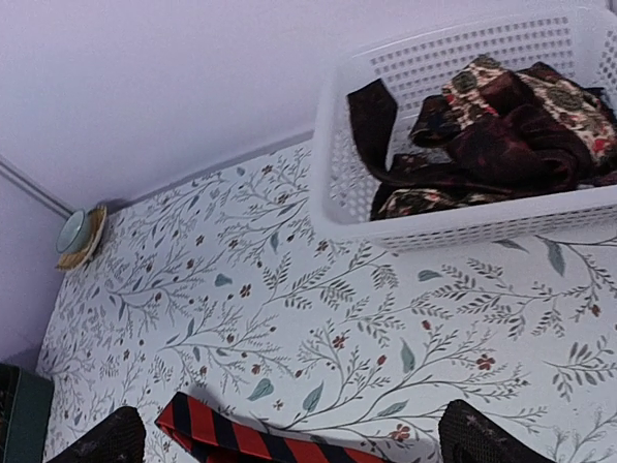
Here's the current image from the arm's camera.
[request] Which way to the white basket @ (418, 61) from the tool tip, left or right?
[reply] Right.
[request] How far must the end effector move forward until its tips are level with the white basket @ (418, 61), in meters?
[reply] 0.349 m.
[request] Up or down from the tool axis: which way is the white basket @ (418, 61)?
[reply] Up.
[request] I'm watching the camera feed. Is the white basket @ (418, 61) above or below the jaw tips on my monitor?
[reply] Above.
